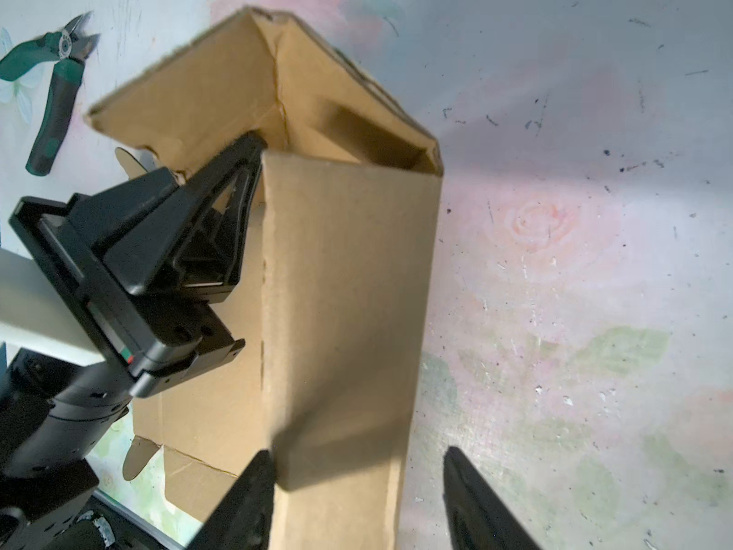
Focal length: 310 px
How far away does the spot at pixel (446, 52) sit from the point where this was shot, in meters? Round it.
Approximately 0.22 m.
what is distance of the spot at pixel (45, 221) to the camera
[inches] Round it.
Approximately 5 in.
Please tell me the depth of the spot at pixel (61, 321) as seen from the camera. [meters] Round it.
Approximately 0.11 m.
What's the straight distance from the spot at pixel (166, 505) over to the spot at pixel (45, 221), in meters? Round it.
Approximately 0.38 m.
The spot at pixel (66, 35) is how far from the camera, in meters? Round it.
Approximately 0.33 m.
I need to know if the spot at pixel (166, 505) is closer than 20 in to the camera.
Yes.
